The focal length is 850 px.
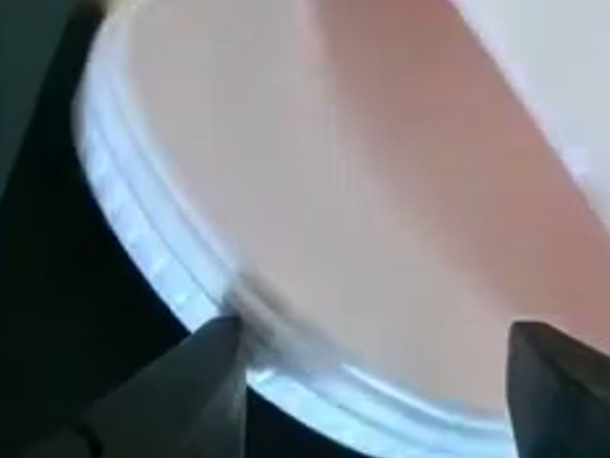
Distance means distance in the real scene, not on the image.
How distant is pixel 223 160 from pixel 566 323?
0.193 ft

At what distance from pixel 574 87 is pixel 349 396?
5.4 cm

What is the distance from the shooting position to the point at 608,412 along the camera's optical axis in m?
0.08

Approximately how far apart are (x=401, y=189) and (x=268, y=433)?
4.9 cm

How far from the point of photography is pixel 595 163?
0.392ft

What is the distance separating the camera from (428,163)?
0.14 m

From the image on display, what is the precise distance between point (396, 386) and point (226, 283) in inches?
1.06

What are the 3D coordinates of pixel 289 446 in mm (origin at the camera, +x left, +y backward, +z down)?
(3, -150, 38)

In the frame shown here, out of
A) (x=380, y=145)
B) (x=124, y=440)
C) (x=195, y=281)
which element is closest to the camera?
(x=124, y=440)

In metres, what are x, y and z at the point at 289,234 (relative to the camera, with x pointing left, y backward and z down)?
(0.002, -0.121, 0.001)

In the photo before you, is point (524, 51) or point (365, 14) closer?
point (524, 51)

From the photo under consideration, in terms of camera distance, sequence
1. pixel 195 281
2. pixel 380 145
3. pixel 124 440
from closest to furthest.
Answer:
pixel 124 440 < pixel 195 281 < pixel 380 145

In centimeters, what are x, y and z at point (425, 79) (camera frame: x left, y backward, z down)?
(-2.0, -14.2, -2.5)

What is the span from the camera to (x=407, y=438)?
0.12 m

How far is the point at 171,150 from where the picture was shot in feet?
0.38

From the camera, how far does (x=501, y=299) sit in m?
0.13

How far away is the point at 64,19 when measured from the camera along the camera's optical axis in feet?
0.40

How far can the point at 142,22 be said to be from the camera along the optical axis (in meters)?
0.12

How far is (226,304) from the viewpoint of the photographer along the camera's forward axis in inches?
4.48

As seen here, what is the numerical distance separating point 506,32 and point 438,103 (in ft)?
0.08

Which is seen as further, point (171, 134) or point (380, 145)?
point (380, 145)

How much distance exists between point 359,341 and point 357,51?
0.167 ft

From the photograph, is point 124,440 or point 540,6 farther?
point 540,6
